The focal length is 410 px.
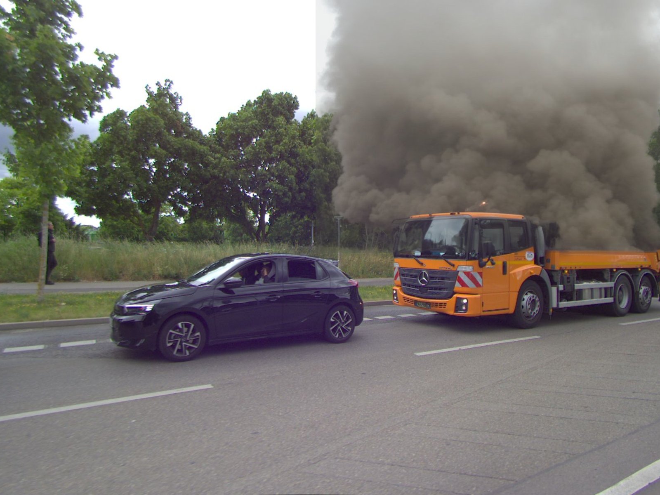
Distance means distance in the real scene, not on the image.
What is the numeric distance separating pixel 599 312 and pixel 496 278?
4.23 m

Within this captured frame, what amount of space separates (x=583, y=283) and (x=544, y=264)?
1415 mm

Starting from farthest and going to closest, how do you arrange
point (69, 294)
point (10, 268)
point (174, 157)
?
point (174, 157) → point (10, 268) → point (69, 294)

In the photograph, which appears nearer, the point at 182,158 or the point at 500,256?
the point at 500,256

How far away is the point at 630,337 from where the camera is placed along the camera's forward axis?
24.7 ft

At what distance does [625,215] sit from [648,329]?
3.94 m

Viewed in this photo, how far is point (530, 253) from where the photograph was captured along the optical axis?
870cm

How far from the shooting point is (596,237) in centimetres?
1014

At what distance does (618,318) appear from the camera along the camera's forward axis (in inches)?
371

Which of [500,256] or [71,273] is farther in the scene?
[71,273]

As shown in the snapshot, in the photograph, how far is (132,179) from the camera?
1746 cm

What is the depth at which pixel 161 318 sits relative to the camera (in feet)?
17.4

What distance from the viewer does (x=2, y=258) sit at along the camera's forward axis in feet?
41.0

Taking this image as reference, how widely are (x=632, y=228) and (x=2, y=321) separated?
14.7 m

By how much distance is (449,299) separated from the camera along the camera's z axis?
7.94 meters

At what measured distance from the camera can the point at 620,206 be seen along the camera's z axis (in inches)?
428

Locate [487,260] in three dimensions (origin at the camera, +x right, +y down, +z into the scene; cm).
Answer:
(302, 24, 798)

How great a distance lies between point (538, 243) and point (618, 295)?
155 inches

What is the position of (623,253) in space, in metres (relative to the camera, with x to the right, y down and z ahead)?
(7.67, 0.16, 11.03)

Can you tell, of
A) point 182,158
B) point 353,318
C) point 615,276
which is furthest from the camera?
point 182,158

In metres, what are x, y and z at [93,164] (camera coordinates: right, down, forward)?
(-11.23, -3.80, 18.77)

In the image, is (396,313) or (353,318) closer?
(353,318)

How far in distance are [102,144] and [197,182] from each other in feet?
15.2
